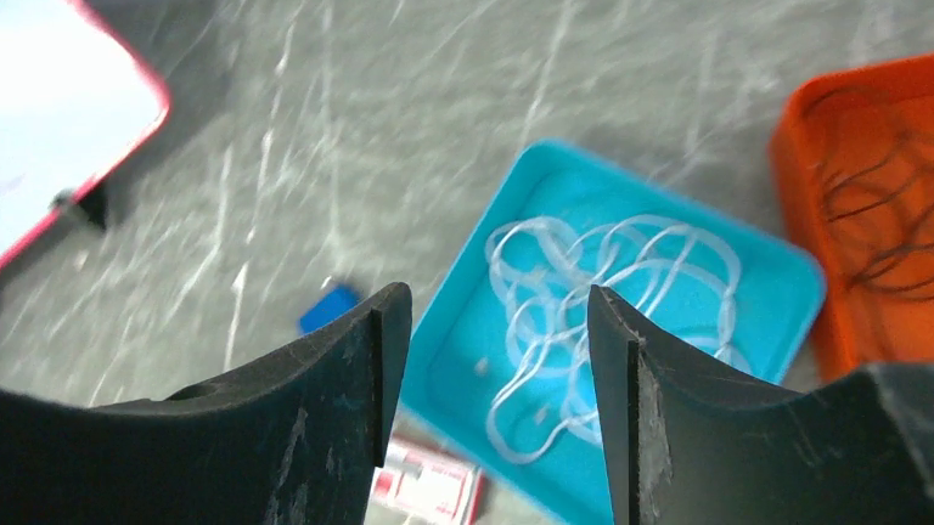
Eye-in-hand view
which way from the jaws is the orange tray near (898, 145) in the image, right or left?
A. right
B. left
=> A
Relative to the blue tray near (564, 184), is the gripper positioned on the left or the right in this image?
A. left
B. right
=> A
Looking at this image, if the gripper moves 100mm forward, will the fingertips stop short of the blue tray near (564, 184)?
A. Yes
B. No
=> A
